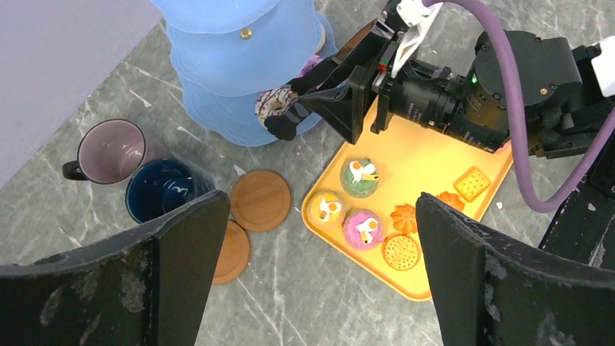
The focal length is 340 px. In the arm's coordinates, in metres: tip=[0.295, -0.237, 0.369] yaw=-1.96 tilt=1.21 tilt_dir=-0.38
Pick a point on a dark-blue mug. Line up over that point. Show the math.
Dark-blue mug: at (165, 183)
Going straight down, the gripper lands at: (335, 247)
Offset right in the image: about -0.240 m
Offset up in the image: about 0.083 m
Image right, in the arm's axes = (cos(yaw), sin(yaw)) = (cos(-1.96), sin(-1.96)) = (-0.379, -0.925)
Image up, in the arm's axes = (-sin(yaw), cos(yaw)) = (0.925, -0.379)
Move = offset right * image right + offset up * image up = -0.240 * (-0.379, -0.925) + 0.083 * (0.925, -0.379) = (0.168, 0.191) m
Target = tip + move = (0.295, -0.237) + (0.168, 0.191) = (0.463, -0.046) m
Length of the move = sqrt(0.168^2 + 0.191^2) = 0.254 m
Lined up before moving (within 0.02 m)? 0.254 >= 0.02, so no
